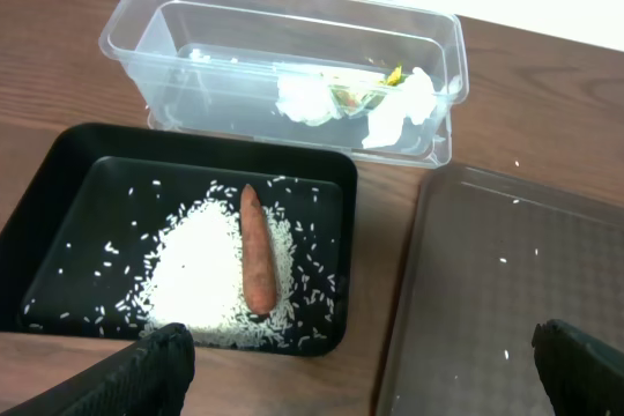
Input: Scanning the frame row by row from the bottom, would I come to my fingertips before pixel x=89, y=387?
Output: no
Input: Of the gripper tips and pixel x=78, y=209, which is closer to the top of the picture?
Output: pixel x=78, y=209
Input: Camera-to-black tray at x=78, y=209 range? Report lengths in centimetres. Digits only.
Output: 33.9
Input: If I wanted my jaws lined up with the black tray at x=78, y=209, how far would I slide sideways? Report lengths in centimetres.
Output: left: 25.9
